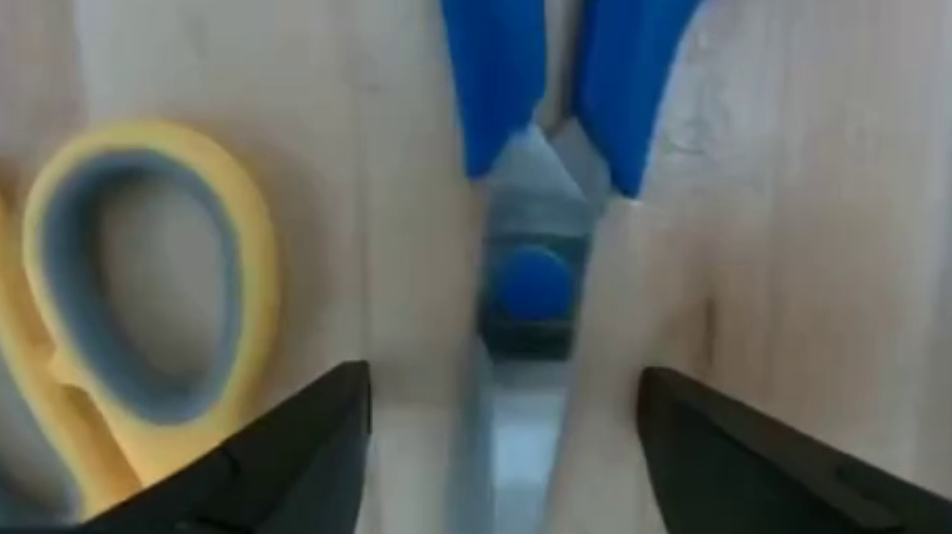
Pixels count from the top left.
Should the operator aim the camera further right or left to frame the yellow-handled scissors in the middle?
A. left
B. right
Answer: A. left
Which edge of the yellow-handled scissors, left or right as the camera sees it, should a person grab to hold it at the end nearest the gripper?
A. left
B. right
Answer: B. right
